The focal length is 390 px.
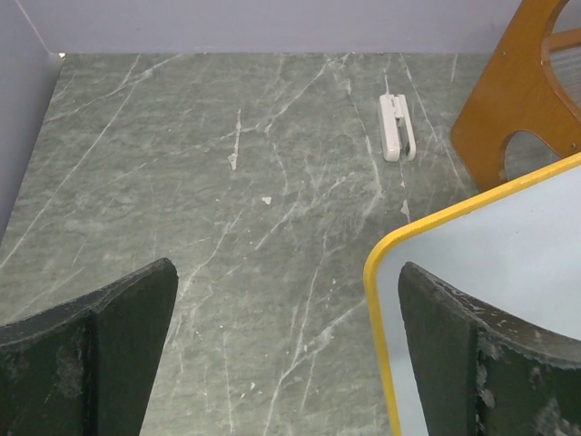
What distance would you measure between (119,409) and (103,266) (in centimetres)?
40.8

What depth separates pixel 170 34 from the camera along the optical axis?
0.611m

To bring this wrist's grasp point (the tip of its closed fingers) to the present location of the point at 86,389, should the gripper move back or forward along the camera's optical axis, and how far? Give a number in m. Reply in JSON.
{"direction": "back", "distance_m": 0.061}

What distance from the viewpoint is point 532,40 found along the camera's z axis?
0.368 m

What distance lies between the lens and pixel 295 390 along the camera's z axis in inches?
16.01

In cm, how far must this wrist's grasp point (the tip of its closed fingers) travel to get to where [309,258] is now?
32.5

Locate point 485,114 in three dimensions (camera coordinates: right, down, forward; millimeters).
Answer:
(234, -124, 462)

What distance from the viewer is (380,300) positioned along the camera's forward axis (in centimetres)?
22.6

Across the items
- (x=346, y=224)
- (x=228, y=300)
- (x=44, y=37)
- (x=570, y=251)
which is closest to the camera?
(x=570, y=251)

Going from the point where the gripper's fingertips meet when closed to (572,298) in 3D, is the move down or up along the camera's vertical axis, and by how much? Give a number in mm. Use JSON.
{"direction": "down", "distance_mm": 43}

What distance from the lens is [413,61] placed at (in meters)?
0.620

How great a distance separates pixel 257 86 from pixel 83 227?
0.313 m

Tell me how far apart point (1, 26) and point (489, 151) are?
66.0cm

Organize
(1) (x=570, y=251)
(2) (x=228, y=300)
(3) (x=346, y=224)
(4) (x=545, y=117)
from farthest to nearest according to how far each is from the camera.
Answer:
(3) (x=346, y=224) > (2) (x=228, y=300) > (4) (x=545, y=117) > (1) (x=570, y=251)

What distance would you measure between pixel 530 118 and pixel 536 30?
0.276 ft

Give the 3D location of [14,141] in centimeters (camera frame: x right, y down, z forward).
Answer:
(-38.1, -10.6, 54.9)

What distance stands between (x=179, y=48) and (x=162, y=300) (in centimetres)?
59.4

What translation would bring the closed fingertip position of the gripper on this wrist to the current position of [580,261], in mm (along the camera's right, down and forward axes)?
(212, 13, 126)

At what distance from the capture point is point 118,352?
10.2 cm

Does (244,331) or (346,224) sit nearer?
(244,331)

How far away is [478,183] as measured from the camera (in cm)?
51.0

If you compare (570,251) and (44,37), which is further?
(44,37)

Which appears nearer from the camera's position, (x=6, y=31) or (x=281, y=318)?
(x=281, y=318)

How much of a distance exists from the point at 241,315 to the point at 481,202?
30.1cm

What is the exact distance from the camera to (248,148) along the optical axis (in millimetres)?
545

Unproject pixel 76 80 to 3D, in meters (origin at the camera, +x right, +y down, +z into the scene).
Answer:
(-0.326, -0.210, 0.607)

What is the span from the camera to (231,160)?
21.14 inches
